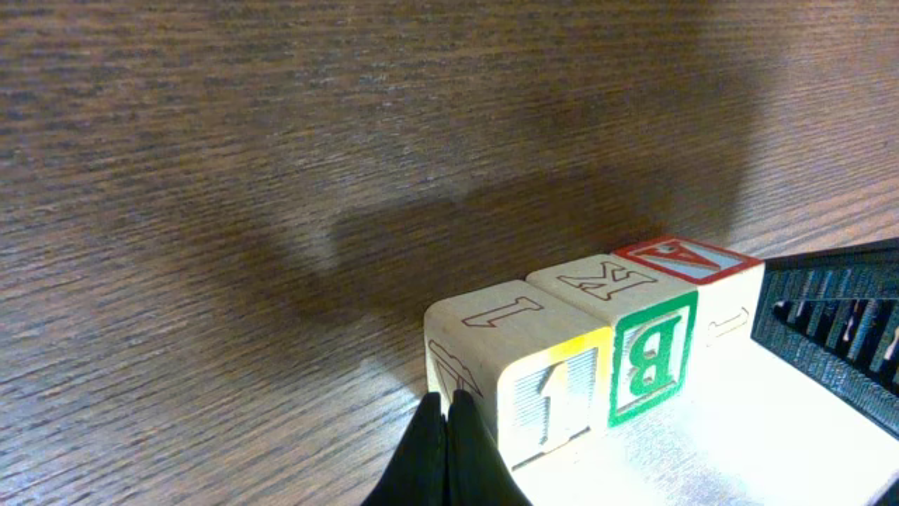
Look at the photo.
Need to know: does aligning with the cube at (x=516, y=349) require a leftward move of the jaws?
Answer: no
